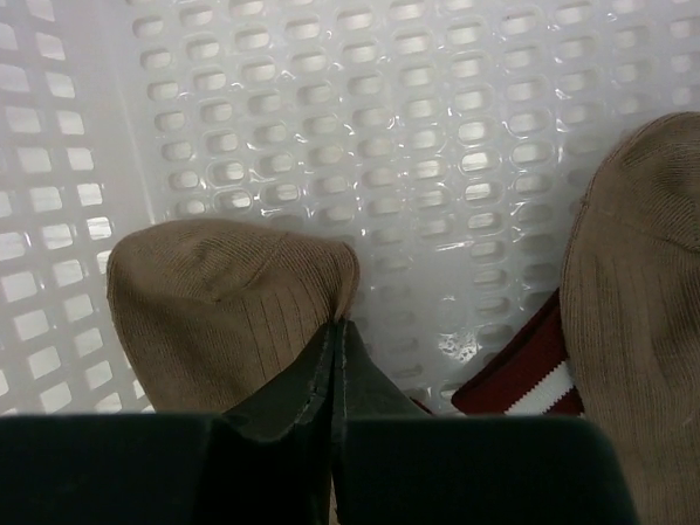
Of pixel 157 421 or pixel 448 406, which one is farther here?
pixel 448 406

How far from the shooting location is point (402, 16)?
0.473 ft

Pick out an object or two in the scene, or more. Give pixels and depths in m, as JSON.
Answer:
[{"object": "tan sock", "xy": [212, 292], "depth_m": 0.148}]

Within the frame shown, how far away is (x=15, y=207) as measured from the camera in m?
0.17

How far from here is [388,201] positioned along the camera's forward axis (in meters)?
0.15

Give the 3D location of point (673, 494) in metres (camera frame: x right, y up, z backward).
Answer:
(0.106, -0.076, -0.147)

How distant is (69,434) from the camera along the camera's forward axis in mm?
33

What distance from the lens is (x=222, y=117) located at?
15.4 cm

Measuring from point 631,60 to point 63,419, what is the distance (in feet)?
0.56

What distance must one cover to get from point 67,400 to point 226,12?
6.06 inches

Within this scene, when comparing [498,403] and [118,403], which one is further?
[118,403]

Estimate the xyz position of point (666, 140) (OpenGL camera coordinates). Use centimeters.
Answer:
(8.9, 3.4, -12.9)

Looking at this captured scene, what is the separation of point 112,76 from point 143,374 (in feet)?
0.33

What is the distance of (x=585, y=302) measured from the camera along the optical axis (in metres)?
0.14

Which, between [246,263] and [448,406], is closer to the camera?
[246,263]

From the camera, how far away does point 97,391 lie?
177 mm

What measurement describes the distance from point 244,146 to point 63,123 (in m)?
0.06

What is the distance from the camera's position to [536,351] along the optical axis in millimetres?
148
